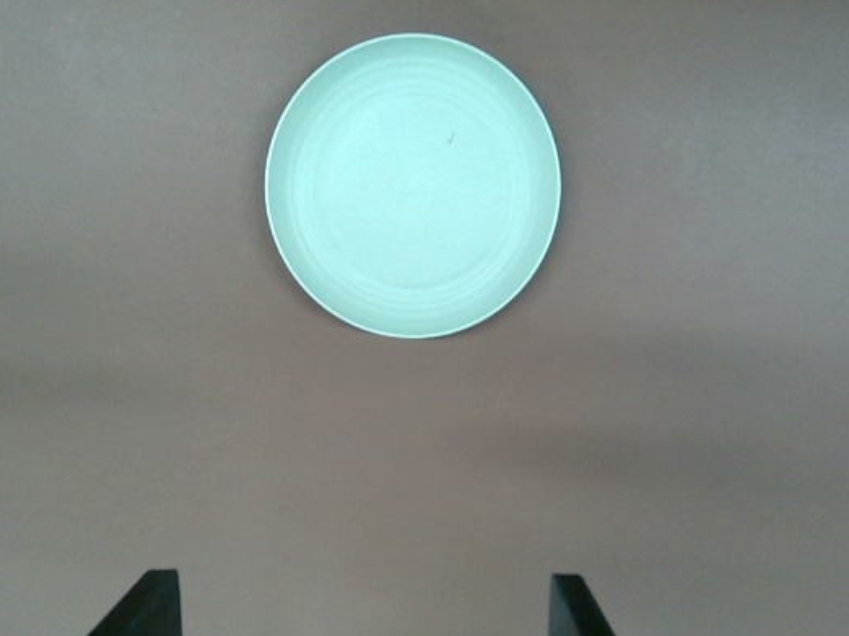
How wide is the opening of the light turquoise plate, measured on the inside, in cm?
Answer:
21.5
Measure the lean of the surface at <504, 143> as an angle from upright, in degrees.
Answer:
81
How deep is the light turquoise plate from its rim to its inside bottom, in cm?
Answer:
1.5
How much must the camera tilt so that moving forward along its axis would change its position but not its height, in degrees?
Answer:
78
